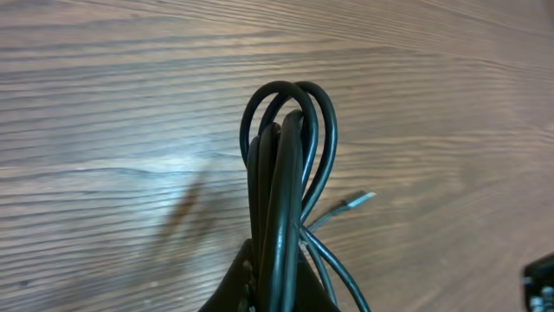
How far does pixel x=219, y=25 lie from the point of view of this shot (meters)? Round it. 0.25 m
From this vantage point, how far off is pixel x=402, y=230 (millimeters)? 286 mm
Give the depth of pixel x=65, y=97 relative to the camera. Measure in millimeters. 186 mm
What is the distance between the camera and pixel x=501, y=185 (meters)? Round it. 0.39 m
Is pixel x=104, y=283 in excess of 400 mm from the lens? No
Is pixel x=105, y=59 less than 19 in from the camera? Yes
